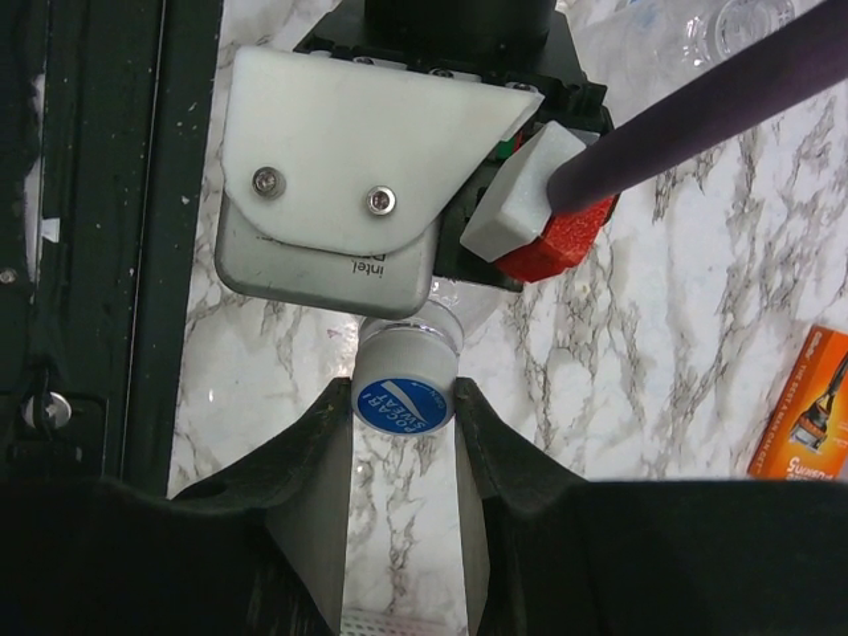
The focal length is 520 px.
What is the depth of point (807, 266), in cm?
52.5
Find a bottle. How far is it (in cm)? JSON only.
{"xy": [407, 358], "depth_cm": 13.7}
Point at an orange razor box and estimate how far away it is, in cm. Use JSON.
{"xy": [804, 440], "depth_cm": 55.0}
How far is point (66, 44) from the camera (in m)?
0.33
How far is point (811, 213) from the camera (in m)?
0.51
